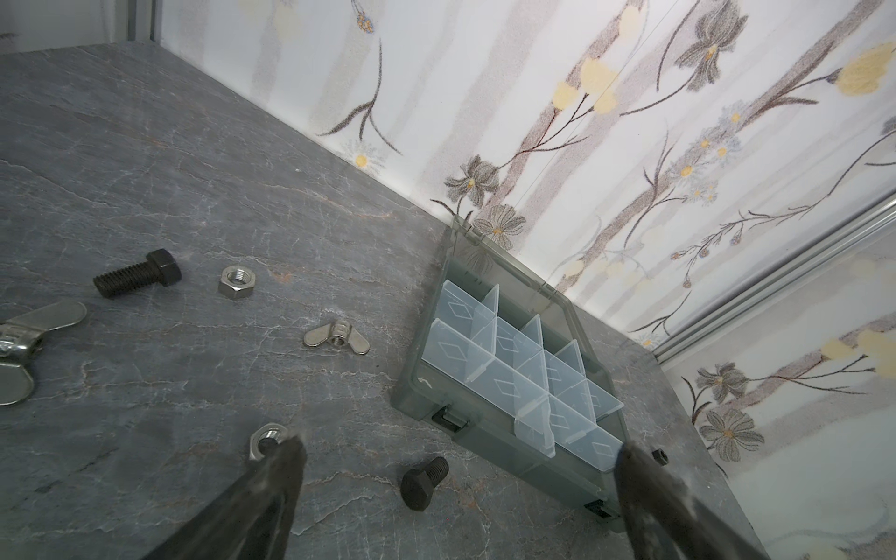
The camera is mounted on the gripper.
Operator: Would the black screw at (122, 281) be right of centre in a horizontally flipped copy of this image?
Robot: yes
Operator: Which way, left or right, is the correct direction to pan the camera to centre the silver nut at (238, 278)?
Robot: left
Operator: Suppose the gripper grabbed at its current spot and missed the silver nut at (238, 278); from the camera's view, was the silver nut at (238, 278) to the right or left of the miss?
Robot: left
